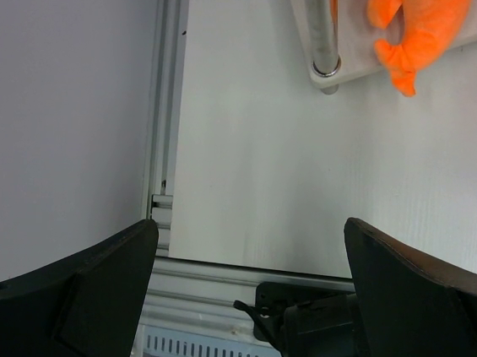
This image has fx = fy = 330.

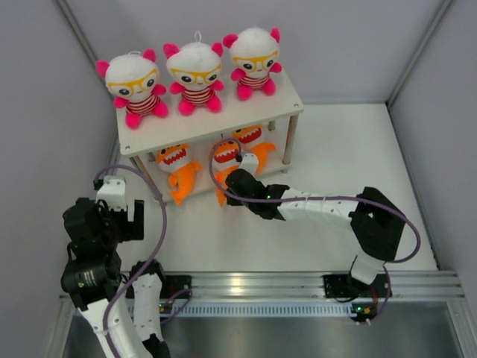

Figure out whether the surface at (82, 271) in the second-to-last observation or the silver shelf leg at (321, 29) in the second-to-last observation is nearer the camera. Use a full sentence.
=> Between the silver shelf leg at (321, 29) in the second-to-last observation and the surface at (82, 271) in the second-to-last observation, the one that comes first in depth is the surface at (82, 271) in the second-to-last observation.
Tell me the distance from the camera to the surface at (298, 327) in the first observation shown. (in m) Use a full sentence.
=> The estimated depth of the surface at (298, 327) in the first observation shown from the camera is 0.270 metres.
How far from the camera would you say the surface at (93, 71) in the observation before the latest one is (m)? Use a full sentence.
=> The camera depth at the surface at (93, 71) in the observation before the latest one is 0.414 metres.
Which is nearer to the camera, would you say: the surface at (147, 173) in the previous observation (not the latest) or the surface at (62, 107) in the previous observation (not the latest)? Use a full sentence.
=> Of the surface at (147, 173) in the previous observation (not the latest) and the surface at (62, 107) in the previous observation (not the latest), the one in front from the camera's view is the surface at (62, 107) in the previous observation (not the latest).
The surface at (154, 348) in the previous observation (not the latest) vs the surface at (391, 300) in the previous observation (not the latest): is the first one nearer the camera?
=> No
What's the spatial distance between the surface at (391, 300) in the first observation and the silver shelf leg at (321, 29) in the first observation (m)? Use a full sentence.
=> The distance from the surface at (391, 300) in the first observation to the silver shelf leg at (321, 29) in the first observation is 0.229 metres.
